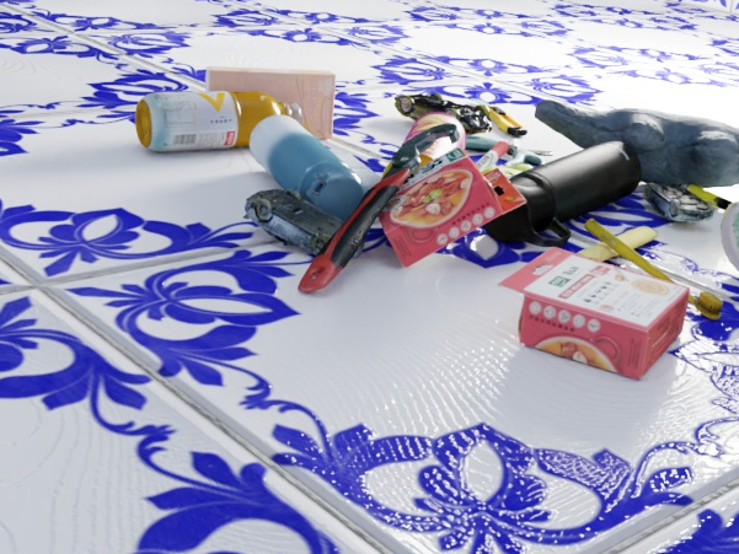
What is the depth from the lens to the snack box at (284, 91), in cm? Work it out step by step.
Edges: (206, 85), (335, 90)
Real size across the view ≈ 15.9 cm
Size in the image = √((335 - 206)² + (90 - 85)²) = 129 px
Focal length ≈ 1130 px
Distance from the camera = focal length × real size / size in the image = 1130 × 15.9 / 129 = 139.3 cm
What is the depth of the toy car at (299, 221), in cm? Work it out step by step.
Edges: (250, 195), (329, 242)
Real size across the view ≈ 8.5 cm
Size in the image = √((329 - 250)² + (242 - 195)²) = 92 px
Distance from the camera = focal length × real size / size in the image = 1130 × 8.5 / 92 = 104.4 cm
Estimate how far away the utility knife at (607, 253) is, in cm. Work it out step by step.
Edges: (578, 255), (657, 234)
Real size across the view ≈ 8.0 cm
Size in the image = √((657 - 578)² + (255 - 234)²) = 82 px
Distance from the camera = focal length × real size / size in the image = 1130 × 8.0 / 82 = 110.2 cm
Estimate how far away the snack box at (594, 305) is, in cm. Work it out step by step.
Edges: (501, 284), (678, 336)
Real size across the view ≈ 14.9 cm
Size in the image = √((678 - 501)² + (336 - 284)²) = 184 px
Distance from the camera = focal length × real size / size in the image = 1130 × 14.9 / 184 = 91.5 cm
